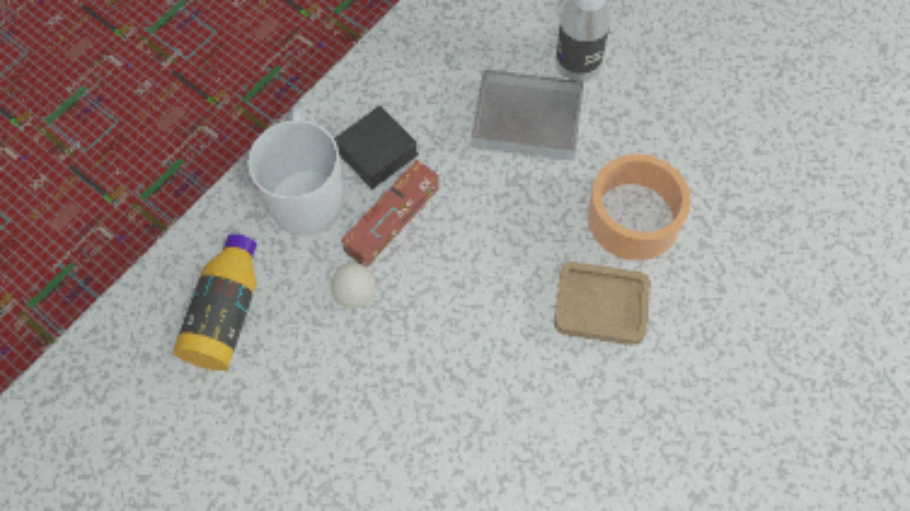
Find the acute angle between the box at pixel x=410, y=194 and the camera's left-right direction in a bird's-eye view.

51°

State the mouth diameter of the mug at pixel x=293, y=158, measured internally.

0.081 metres

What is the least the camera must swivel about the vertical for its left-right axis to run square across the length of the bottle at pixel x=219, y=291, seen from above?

13°

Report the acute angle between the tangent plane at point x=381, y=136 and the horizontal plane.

0°

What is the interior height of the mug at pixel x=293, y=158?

0.088 metres

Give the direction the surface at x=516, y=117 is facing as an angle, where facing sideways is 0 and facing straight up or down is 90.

90°

